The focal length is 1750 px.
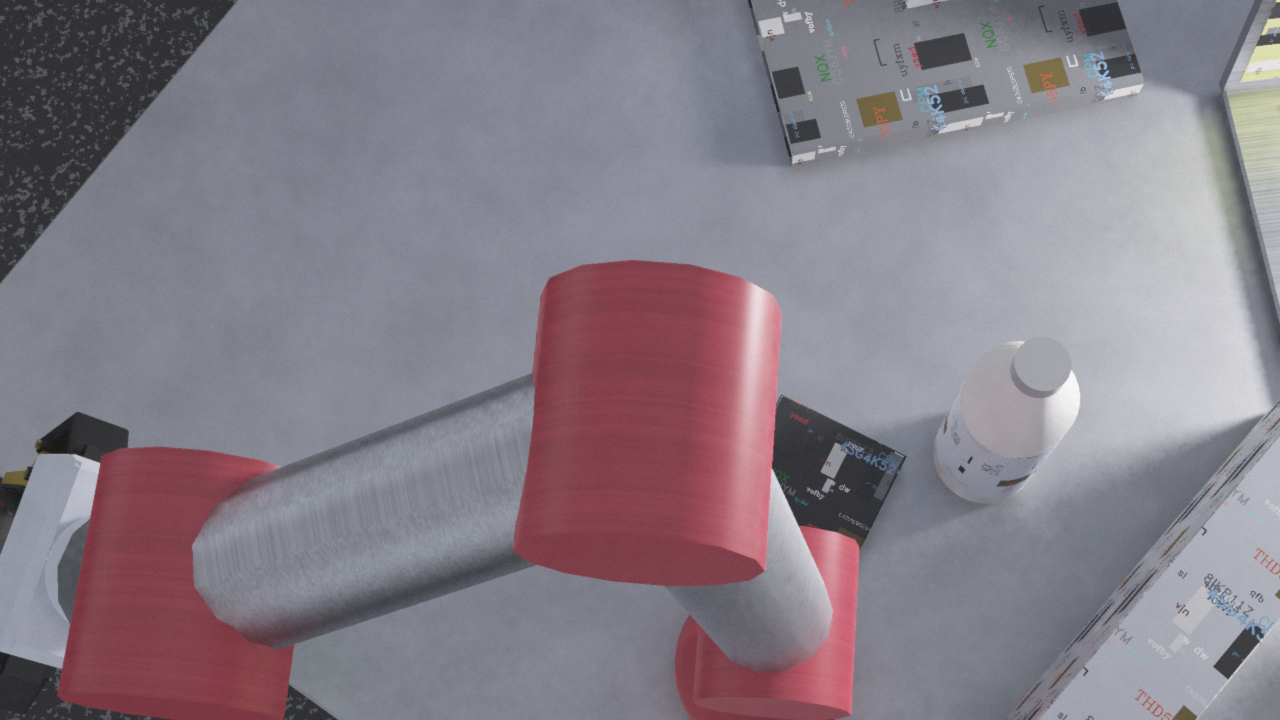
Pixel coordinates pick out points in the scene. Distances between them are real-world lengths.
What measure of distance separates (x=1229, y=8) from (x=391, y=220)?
584mm

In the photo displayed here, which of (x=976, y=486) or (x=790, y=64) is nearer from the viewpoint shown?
(x=976, y=486)

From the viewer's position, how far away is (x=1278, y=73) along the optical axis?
3.761ft

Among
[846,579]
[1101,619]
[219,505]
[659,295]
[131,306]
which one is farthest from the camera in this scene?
[131,306]

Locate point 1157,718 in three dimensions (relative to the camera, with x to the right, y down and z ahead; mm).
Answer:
(253, 175, 857)

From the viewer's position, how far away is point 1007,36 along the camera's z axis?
3.817 feet

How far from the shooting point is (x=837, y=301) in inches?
44.48

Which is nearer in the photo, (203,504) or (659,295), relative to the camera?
(659,295)

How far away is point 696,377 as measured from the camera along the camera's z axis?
53.2 centimetres

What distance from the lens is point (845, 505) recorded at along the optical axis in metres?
1.060

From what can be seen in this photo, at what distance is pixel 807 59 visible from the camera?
116.1 centimetres

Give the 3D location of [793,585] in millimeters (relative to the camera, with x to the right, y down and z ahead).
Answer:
(64, 94, 728)

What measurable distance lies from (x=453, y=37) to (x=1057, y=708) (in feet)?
2.007

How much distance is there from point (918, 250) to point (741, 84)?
16.5cm

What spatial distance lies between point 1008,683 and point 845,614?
22.4 cm

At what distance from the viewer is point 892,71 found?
1.157 metres

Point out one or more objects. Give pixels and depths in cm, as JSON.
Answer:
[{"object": "bottle", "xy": [1007, 419], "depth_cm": 95.2}]

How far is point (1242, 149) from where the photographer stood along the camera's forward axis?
1144 millimetres
